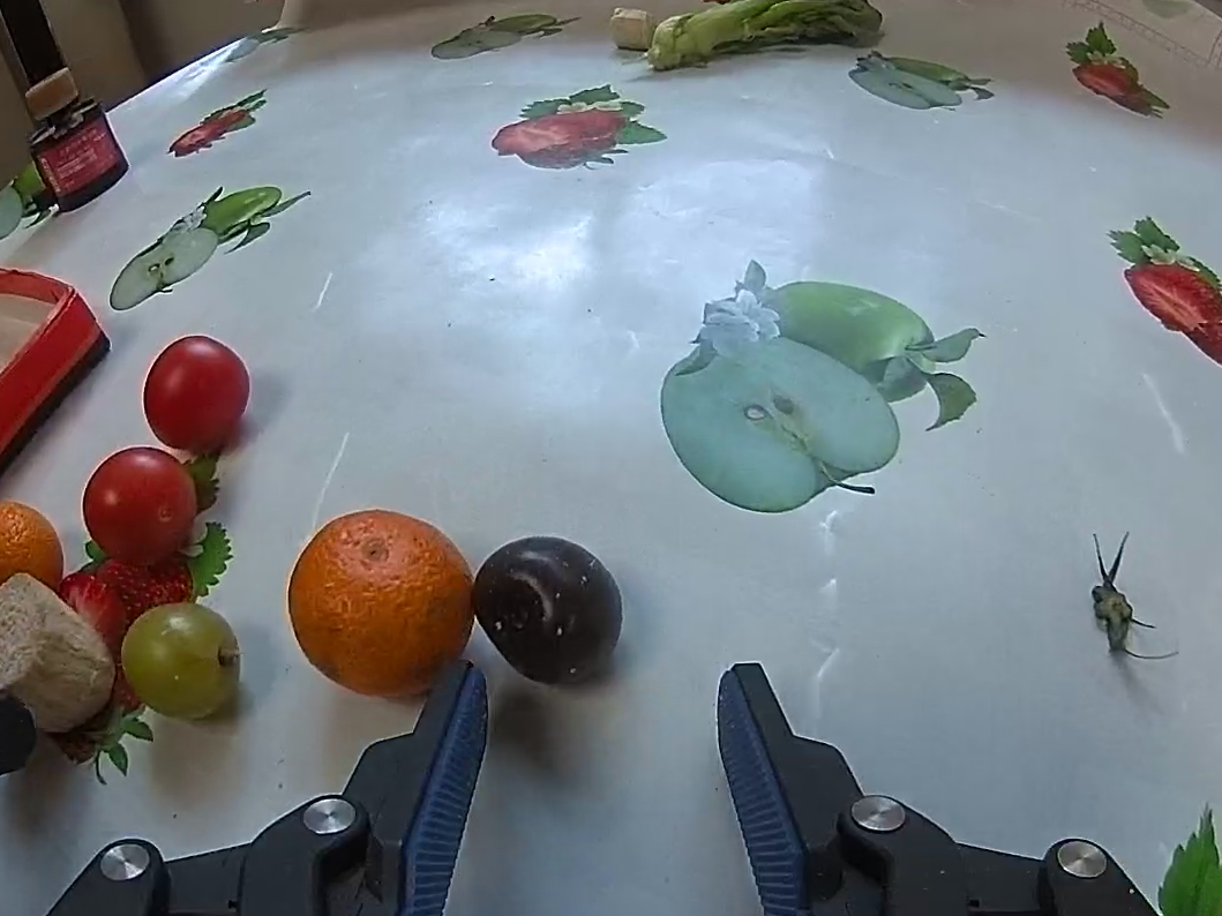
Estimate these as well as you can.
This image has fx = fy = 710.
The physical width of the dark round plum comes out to 2.5 centimetres.
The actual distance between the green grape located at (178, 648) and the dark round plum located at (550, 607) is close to 7.8 centimetres.
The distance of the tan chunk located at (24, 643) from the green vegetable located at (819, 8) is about 45.2 centimetres.
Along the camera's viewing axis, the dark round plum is 12.2 centimetres out.
